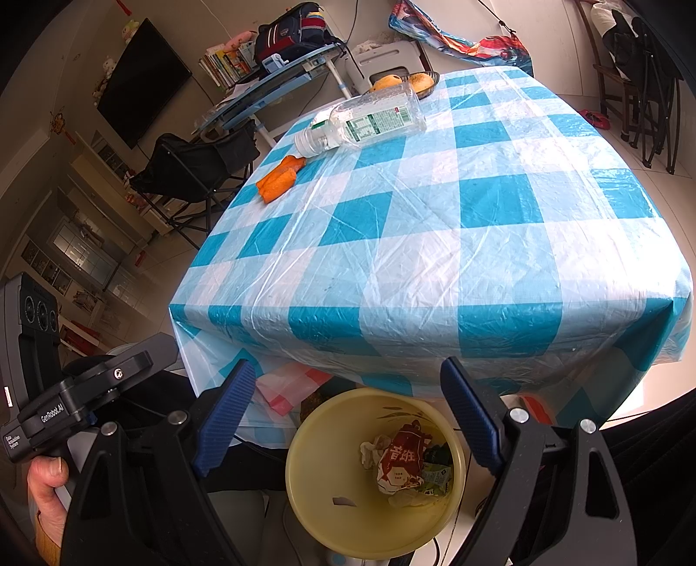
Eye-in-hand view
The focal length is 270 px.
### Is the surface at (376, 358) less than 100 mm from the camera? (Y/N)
N

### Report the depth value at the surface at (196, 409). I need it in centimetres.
7.4 cm

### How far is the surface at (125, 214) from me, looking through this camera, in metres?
2.711 m

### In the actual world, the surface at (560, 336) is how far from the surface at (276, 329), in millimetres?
185 mm

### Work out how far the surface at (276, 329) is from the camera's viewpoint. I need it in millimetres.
192 mm

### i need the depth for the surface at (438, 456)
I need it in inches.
15.5 in

